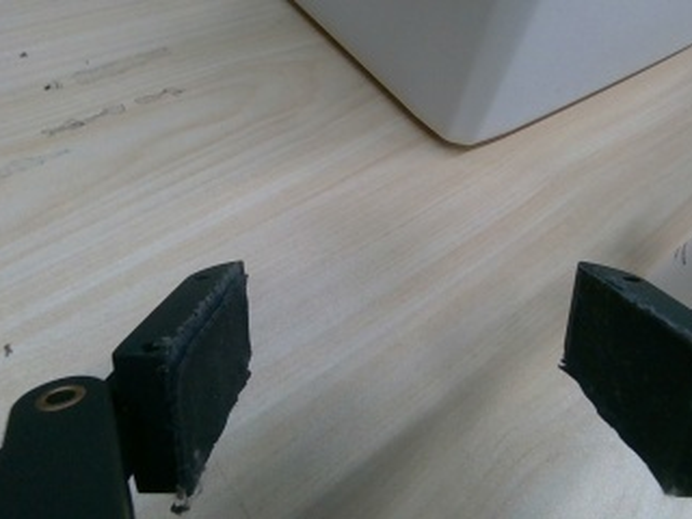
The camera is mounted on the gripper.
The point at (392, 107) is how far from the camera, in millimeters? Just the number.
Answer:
199
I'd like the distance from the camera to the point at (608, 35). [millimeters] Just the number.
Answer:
172
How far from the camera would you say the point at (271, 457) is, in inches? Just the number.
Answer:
4.8
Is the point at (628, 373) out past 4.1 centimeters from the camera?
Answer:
Yes
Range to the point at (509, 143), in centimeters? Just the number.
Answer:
19.3
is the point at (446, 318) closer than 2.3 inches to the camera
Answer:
No
